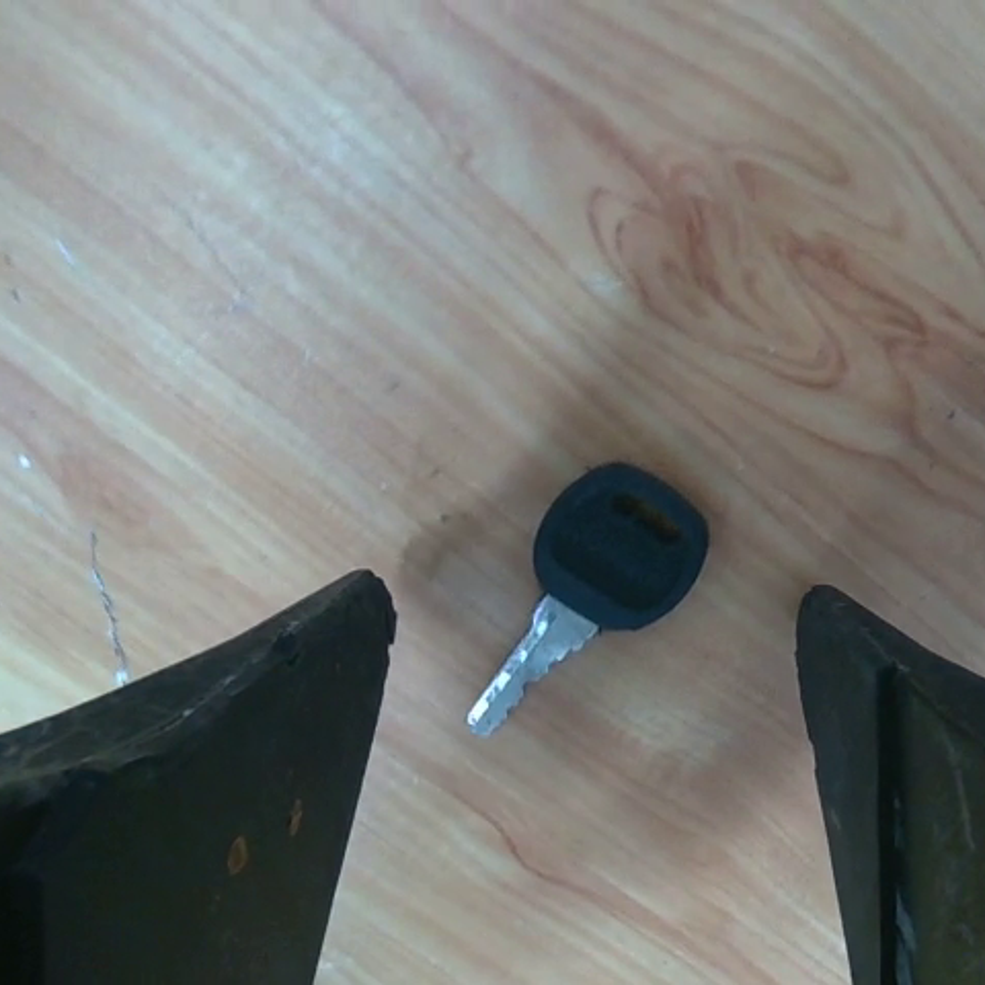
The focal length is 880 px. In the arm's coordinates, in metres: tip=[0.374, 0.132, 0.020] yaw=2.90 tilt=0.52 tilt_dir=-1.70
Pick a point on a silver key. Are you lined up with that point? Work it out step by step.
Silver key: pixel (565, 631)
Spot straight below the gripper: (590, 594)
Offset right in the picture ~ -0.005 m
Offset up in the picture ~ -0.010 m
Picture right, in the arm's axes = (cos(yaw), sin(yaw)) = (cos(2.90), sin(2.90)) = (-0.971, 0.239)
Picture up, in the arm's axes = (-sin(yaw), cos(yaw)) = (-0.239, -0.971)
Move = offset right * picture right + offset up * picture up = -0.005 * (-0.971, 0.239) + (-0.010) * (-0.239, -0.971) = (0.007, 0.009) m
Goal = tip + move = (0.374, 0.132) + (0.007, 0.009) = (0.381, 0.141) m
Length of the move = sqrt(0.007**2 + 0.009**2) = 0.011 m
Lined up (within 0.02 m)? 0.011 < 0.02, so yes
